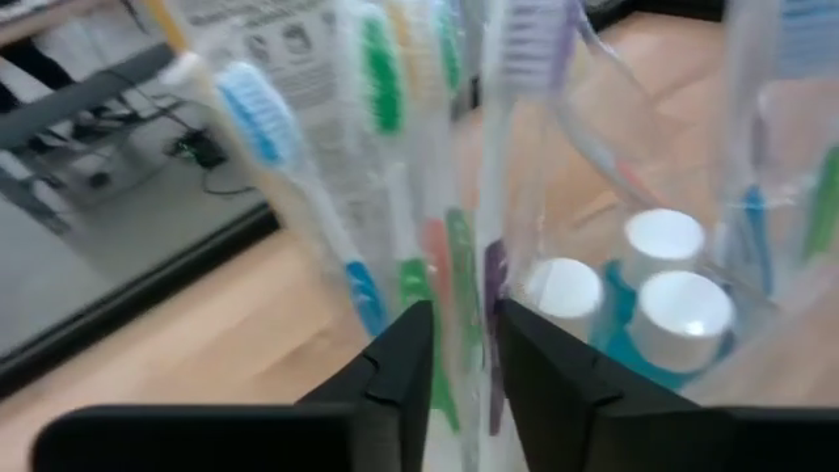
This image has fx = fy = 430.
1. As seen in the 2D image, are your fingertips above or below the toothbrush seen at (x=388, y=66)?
In the 2D image, the fingertips are below the toothbrush seen at (x=388, y=66).
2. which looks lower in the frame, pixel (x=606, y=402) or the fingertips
Pixel (x=606, y=402) is lower in the frame.
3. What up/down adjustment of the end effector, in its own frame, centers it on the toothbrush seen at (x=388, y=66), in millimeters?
Shift 60 millimeters up.
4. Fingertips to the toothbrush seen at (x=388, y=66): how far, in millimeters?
64 millimeters from the fingertips.
